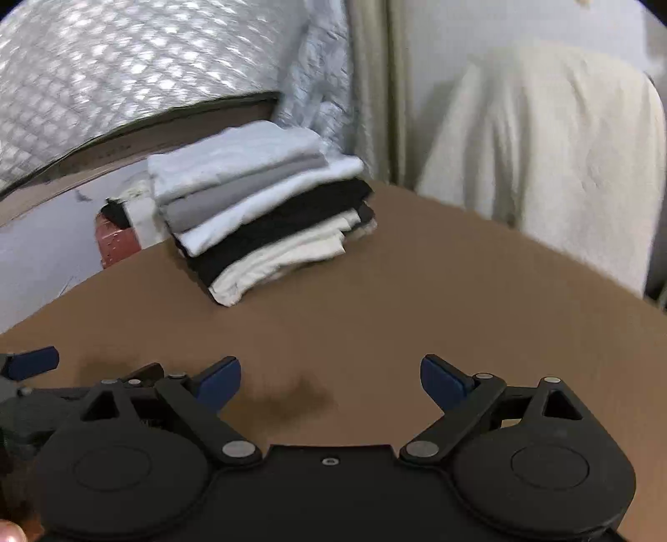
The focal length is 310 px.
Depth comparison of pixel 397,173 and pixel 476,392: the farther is pixel 397,173.
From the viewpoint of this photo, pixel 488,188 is 75 centimeters away.
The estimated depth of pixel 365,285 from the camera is 44 centimeters.
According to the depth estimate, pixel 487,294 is 40 centimeters from the camera.
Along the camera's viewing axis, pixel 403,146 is 107 centimeters out.
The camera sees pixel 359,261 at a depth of 49 centimeters.
